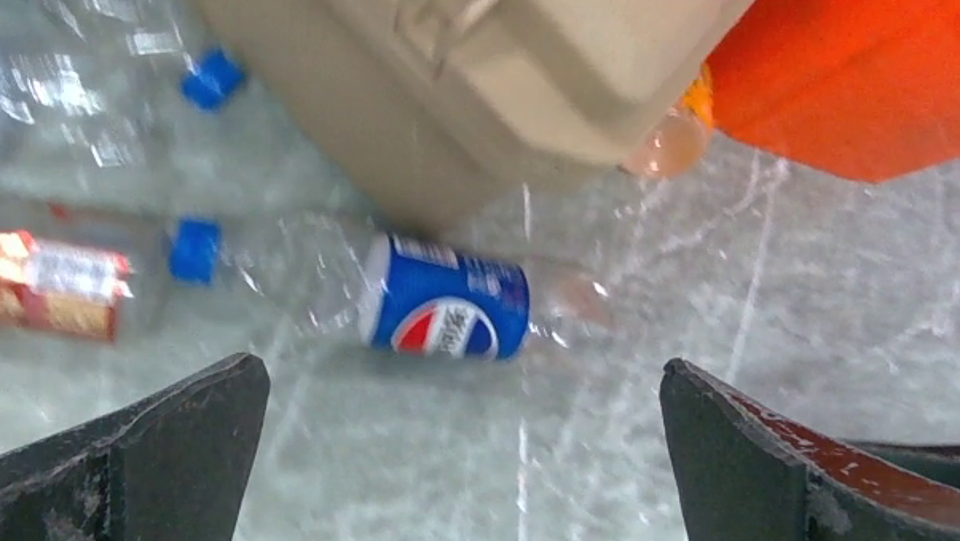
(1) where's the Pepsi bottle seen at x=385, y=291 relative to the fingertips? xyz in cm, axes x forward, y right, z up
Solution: [17.8, -4.3, 1.6]
